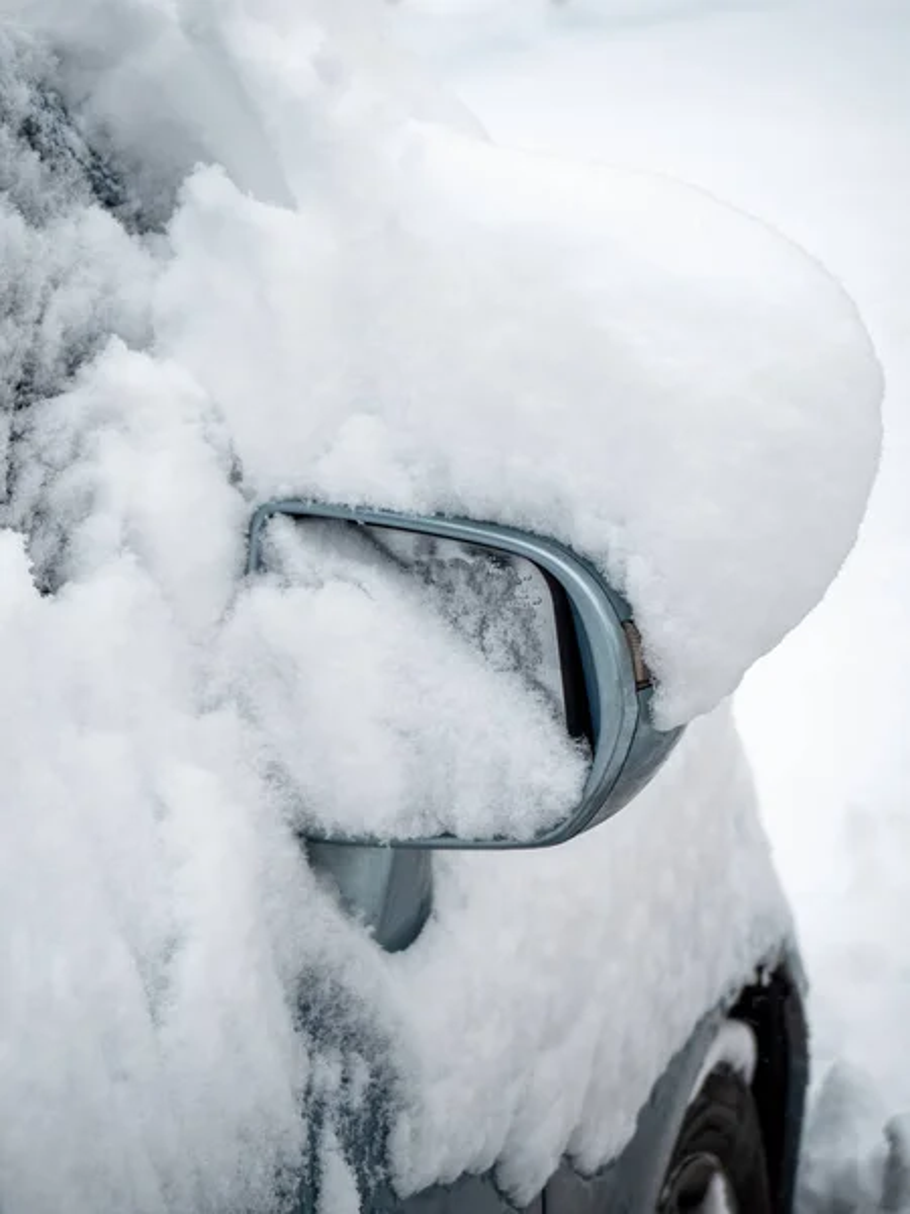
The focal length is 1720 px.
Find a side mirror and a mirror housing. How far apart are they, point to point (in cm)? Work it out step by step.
Side mirror: at (510, 638), depth ≈ 89.3 cm
Mirror housing: at (579, 646), depth ≈ 86.2 cm
Offset across the image ≈ 3.4 cm
Depth offset = 89.3 − 86.2 = 3.1 cm
Distance = √(offset across the image² + depth offset²) = √(3.4² + 3.1²) = 4.6 cm
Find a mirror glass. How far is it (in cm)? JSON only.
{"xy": [409, 684], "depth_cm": 89.4}
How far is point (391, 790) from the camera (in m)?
0.897
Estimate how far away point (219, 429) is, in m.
0.927
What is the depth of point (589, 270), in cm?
86.7
